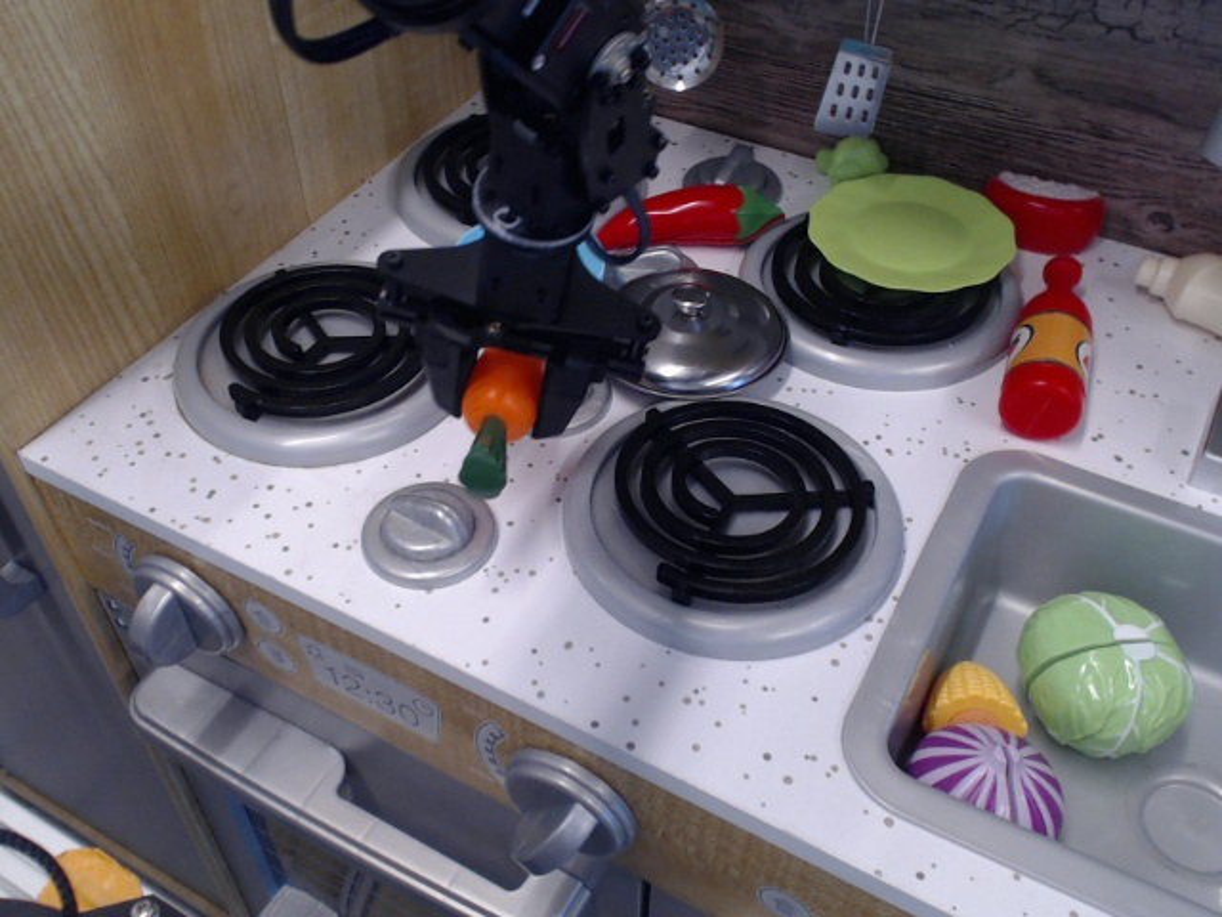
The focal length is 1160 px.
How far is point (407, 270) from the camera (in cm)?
40.7
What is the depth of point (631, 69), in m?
0.315
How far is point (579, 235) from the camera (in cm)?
36.9
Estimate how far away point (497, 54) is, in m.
0.281
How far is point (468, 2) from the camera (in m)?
0.245
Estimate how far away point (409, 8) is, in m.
0.245
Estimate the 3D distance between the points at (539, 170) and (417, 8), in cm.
10.4
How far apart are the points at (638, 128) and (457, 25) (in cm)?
10.5
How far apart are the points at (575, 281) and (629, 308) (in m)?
0.022
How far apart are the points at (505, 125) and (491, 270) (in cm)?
5.6
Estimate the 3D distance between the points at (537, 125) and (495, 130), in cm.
1.5
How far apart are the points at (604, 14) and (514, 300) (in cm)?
12.4
